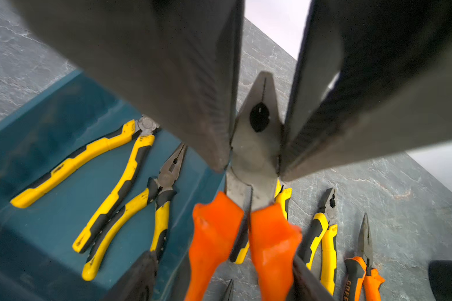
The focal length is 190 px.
Query: From which side should air be blown at the dark teal storage box at pixel (11,283) to move it toward the photo's middle, left or right?
(A) left (B) right
Result: A
Query: To spot the dark teal storage box at pixel (11,283) near the beginning of an edge-to-edge sweep of the photo, should the sweep begin at the right or left edge?
(A) right (B) left
Result: B
